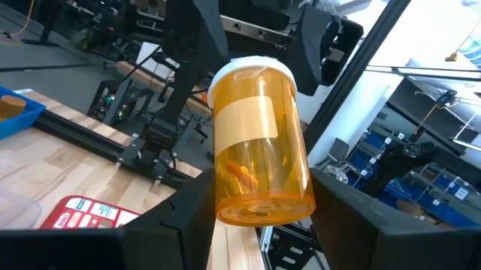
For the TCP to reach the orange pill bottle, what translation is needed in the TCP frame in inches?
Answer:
left 0.1 inches, up 0.9 inches and back 0.4 inches
